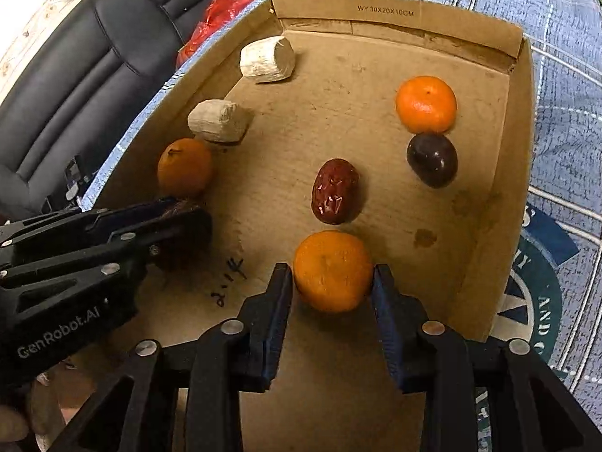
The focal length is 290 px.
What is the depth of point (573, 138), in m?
0.13
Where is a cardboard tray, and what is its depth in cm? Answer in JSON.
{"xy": [332, 420], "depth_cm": 10.4}
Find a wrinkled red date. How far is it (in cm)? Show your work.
Position in the image: (337, 181)
Opposite edges: (312, 191), (358, 191)
Apparent span = 358 - 312 = 46 px
Actual span: about 2.1 cm
Depth = focal length * actual span / apparent span = 290 * 2.1 / 46 = 13.2 cm
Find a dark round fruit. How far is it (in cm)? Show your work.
Position in the image: (432, 156)
Opposite edges: (415, 135), (451, 180)
Apparent span = sqrt((451 - 415)^2 + (180 - 135)^2) = 58 px
Actual span: about 2.8 cm
Depth = focal length * actual span / apparent span = 290 * 2.8 / 58 = 14.0 cm
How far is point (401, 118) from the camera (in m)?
0.15
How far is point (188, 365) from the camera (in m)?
0.06
